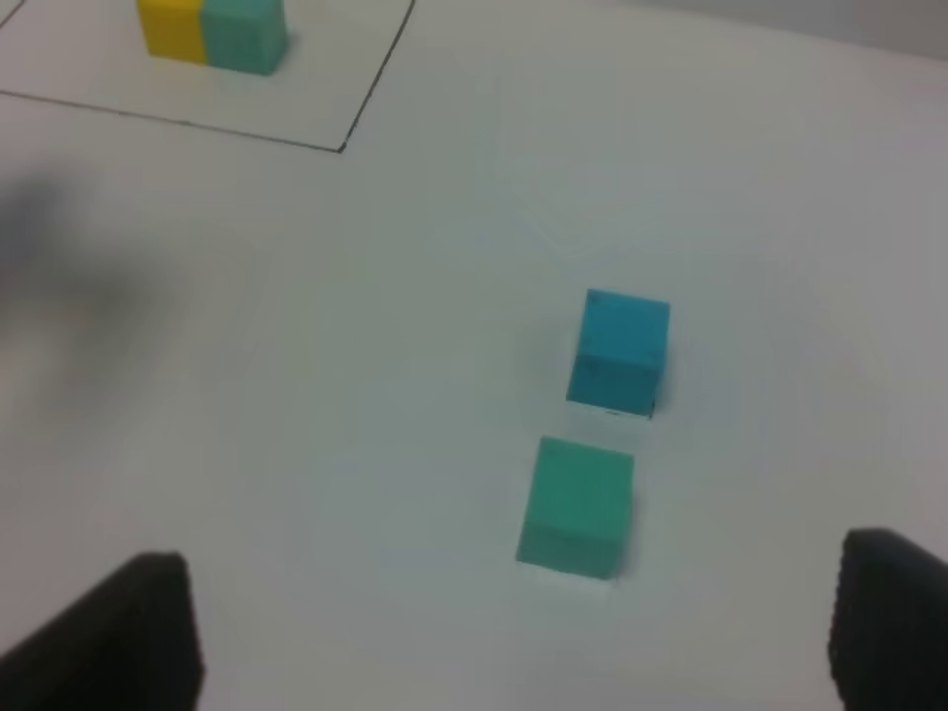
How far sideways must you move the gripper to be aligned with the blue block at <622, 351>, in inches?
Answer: right: 2.7 in
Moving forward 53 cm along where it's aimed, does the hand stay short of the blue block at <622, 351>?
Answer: no
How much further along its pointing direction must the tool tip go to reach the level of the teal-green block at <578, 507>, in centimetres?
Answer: 19.9 cm
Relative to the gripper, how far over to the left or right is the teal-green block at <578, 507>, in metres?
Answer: right: 0.043 m
